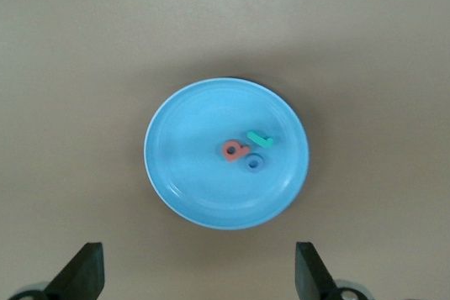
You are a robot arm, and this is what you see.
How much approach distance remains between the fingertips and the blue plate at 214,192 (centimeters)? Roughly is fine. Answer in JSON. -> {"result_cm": 26}
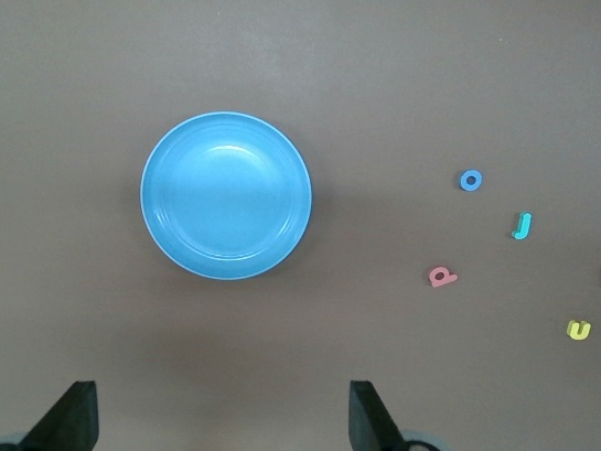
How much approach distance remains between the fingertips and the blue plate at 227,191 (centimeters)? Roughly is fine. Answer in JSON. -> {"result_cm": 35}
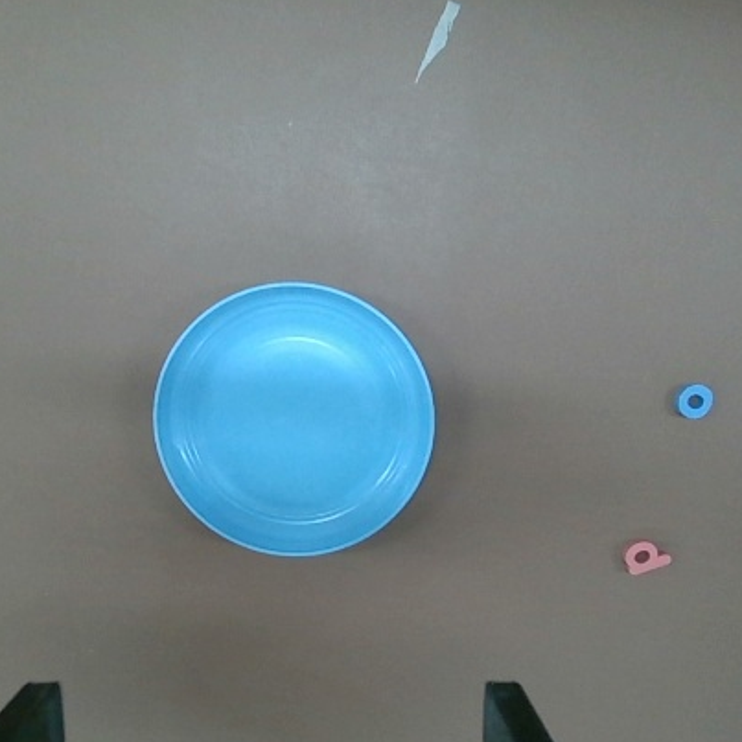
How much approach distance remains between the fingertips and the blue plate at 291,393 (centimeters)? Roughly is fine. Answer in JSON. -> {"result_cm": 36}
